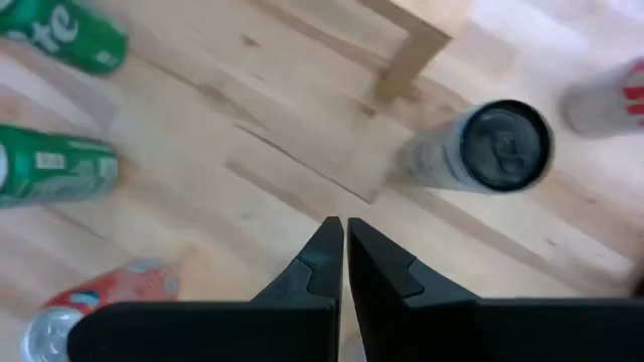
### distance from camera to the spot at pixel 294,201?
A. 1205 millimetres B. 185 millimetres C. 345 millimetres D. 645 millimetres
C

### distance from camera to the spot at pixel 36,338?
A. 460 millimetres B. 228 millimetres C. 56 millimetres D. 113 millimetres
B

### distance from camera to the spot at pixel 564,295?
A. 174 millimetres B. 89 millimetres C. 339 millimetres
C

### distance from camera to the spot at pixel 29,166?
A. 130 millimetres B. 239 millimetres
B

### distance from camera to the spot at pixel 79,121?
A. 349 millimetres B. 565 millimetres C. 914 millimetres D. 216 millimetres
A

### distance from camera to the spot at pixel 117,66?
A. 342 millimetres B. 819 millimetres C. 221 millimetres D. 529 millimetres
A

